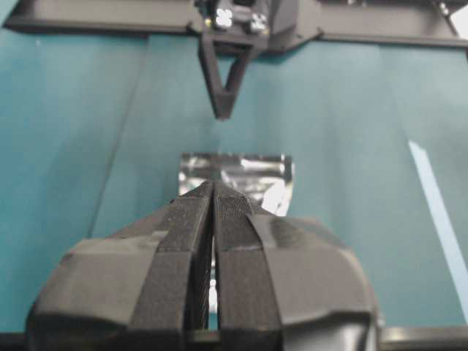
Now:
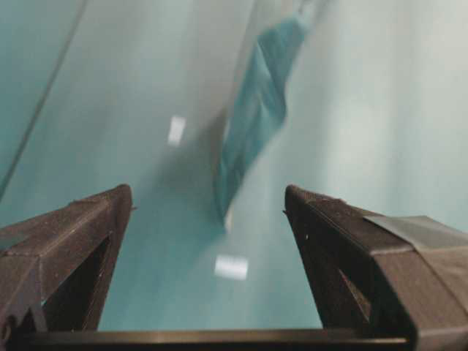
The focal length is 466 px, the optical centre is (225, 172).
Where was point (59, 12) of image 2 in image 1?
[83, 200]
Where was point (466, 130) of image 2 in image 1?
[390, 233]
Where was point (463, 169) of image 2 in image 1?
[390, 263]
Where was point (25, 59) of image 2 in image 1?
[63, 239]
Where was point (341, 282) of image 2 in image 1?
on the gripper
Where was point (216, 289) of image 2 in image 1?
out of view
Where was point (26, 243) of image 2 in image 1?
on the gripper
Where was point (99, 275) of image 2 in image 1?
on the gripper
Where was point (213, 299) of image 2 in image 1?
out of view
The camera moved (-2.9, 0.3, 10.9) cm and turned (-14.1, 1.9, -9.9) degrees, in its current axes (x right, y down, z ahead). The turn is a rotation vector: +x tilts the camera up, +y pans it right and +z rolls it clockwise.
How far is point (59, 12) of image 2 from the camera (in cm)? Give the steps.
Match in image 1: (83, 200)
Lens distortion: small
With the camera's turn undone = (83, 200) rotated by (14.1, -1.9, 9.9) degrees = (70, 57)
Shift in y = 57 - 12 = 45 px
Pixels from centre = 57 - 172 = -115 px
Depth = (focal length * move down - pixels from centre * move ahead) / shift = (466 * 0.3 - (-115) * 10.9) / 45 = (139.8 - (-1253.5)) / 45 = 1393.3 / 45 = 31.0 cm
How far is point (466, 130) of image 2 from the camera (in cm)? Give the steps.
Match in image 1: (390, 233)
Lens distortion: small
With the camera's turn undone = (390, 233) rotated by (14.1, -1.9, 9.9) degrees = (369, 144)
Shift in x = 369 - 466 = -97 px
Pixels from centre = 369 - 225 = 144 px
Depth = (focal length * move right - pixels from centre * move ahead) / shift = (466 * (-2.9) - 144 * 10.9) / (-97) = (-1351.4 - 1569.6) / (-97) = -2921 / (-97) = 30.1 cm
